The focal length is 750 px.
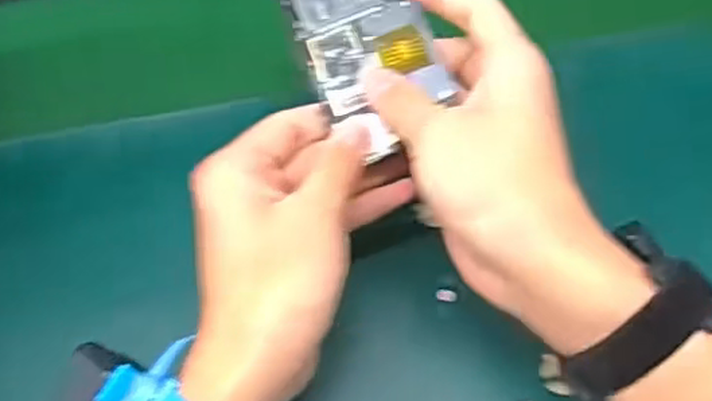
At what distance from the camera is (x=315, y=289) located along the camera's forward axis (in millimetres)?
321

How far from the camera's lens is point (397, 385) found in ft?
1.312

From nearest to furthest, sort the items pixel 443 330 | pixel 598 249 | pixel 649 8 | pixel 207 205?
pixel 598 249, pixel 207 205, pixel 443 330, pixel 649 8

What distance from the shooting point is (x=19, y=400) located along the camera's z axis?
0.460 m

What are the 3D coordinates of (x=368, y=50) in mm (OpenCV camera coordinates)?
(6, -77, 384)

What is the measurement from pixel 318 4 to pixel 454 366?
0.670 ft

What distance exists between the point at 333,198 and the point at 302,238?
0.090 feet

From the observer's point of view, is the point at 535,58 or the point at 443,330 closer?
the point at 535,58

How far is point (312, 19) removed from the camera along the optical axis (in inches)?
15.40

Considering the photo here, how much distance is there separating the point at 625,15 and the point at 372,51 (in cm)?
35.7

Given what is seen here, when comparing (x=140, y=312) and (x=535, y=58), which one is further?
(x=140, y=312)

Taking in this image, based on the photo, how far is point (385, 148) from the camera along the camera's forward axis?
37.6cm

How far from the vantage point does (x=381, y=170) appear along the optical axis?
0.395 meters

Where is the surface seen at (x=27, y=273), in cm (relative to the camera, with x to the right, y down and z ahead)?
(-21.1, 4.7, 47.3)

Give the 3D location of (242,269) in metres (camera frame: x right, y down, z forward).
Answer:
(-0.048, 0.030, 0.318)

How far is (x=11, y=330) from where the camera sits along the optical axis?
0.461 m

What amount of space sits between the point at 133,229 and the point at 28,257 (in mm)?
82

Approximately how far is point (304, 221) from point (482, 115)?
89mm

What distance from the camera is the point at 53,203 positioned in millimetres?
490

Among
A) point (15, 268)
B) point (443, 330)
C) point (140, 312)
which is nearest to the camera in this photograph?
point (443, 330)

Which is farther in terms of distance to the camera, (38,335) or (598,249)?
(38,335)

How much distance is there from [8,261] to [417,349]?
0.260 meters

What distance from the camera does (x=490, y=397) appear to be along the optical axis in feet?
1.297
